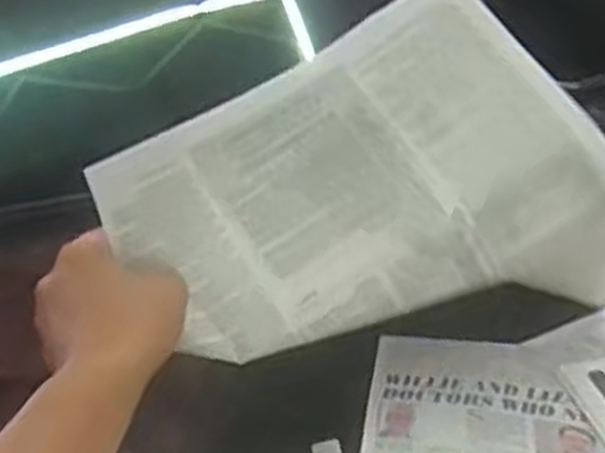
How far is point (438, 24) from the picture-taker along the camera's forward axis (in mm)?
676

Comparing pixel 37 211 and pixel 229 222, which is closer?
pixel 229 222

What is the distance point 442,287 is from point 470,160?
0.085 meters

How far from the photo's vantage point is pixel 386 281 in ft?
2.035

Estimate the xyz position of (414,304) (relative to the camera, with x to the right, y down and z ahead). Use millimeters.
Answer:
(71, 50, 624)

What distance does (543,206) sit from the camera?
24.95 inches

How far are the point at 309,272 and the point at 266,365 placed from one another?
14.8 cm

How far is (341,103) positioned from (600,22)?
1605 mm

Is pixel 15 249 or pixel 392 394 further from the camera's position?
pixel 15 249

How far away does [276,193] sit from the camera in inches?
25.69

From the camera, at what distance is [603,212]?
0.639 m

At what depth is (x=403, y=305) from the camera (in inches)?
24.53

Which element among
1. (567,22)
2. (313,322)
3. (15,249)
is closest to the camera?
(313,322)

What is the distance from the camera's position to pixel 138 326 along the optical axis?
0.509 metres

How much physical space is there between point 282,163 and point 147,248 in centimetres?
11.3

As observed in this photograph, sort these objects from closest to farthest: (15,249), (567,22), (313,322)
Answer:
(313,322) < (15,249) < (567,22)

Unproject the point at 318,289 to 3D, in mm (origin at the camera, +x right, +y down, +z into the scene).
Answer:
(10, 40, 620)

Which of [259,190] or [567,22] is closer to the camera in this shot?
[259,190]

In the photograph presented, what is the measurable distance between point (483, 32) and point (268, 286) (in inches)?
8.71

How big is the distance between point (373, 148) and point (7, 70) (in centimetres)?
145.1

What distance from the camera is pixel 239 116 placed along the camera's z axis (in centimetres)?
67.2

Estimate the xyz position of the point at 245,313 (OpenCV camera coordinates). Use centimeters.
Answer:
(-3.7, 5.6, 61.8)

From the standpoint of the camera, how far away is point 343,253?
24.75 inches
